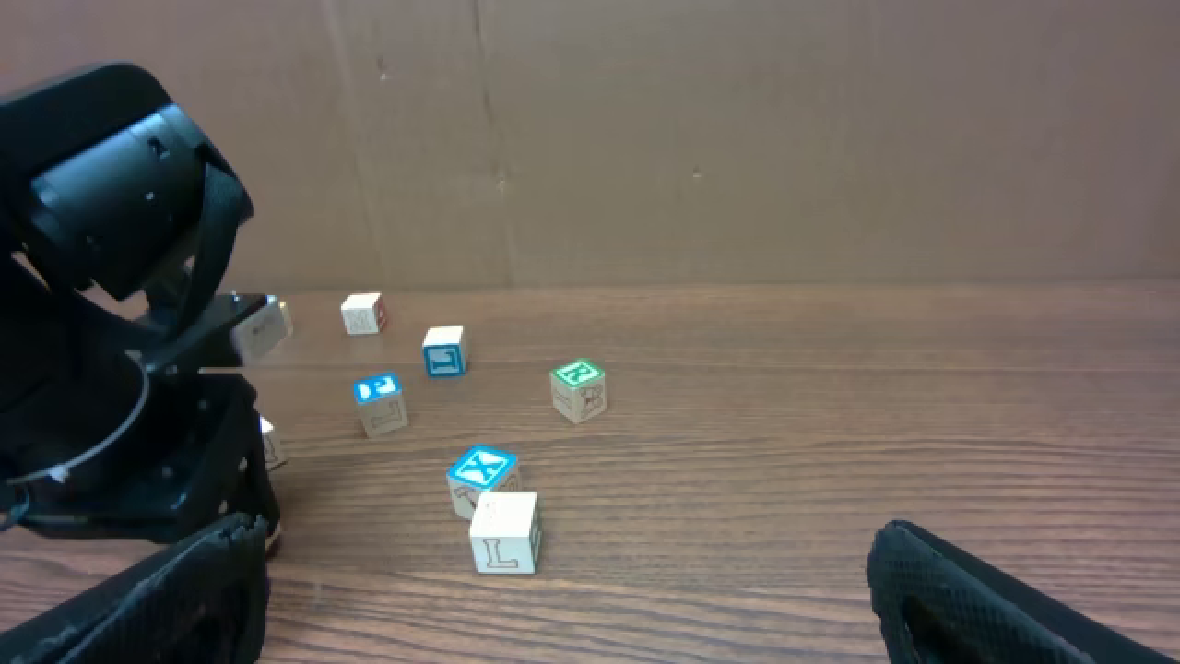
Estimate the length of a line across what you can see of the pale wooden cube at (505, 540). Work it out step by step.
Actual size ≈ 3.9 cm
Endpoints: (505, 493), (505, 572)
Size in the image = 572 - 493 = 79 px
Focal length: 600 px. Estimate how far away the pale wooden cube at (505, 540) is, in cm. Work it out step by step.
Distance from the camera = focal length · actual size / size in the image = 600 · 3.9 / 79 = 29.6 cm
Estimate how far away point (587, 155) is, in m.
0.576
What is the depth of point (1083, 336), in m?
0.476
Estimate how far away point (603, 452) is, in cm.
38.9
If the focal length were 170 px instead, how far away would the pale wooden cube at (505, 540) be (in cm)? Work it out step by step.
Distance from the camera = focal length · actual size / size in the image = 170 · 3.9 / 79 = 8.4 cm
